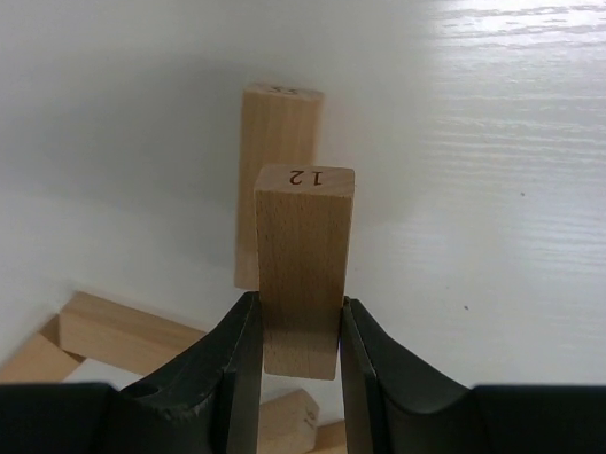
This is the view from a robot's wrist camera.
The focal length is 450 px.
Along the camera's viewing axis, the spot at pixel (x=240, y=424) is 0.09 meters out.
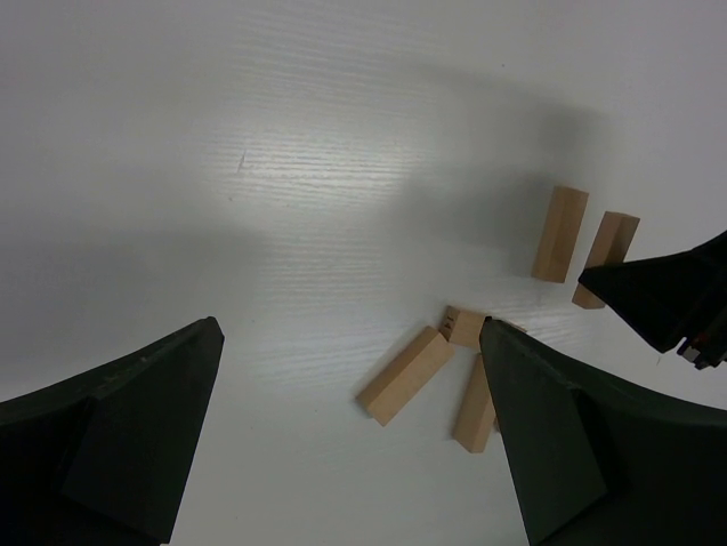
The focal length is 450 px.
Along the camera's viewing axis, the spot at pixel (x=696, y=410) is 0.07 meters out.
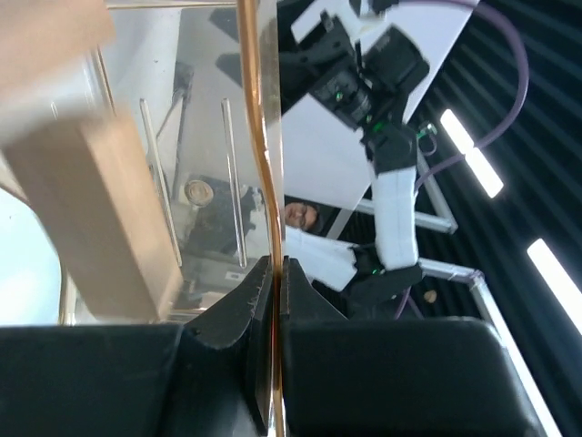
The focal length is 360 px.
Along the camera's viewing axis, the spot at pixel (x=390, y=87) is 0.43 meters out.
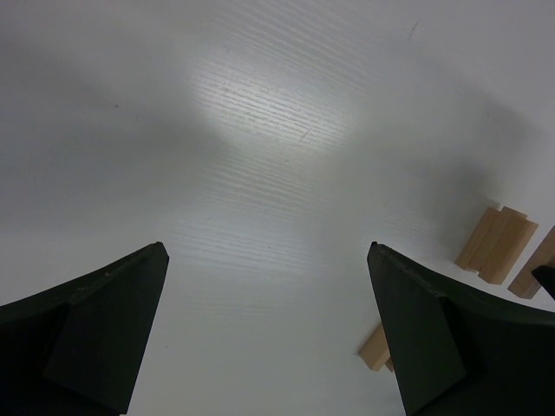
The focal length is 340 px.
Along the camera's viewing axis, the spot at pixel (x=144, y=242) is 0.24 meters out.
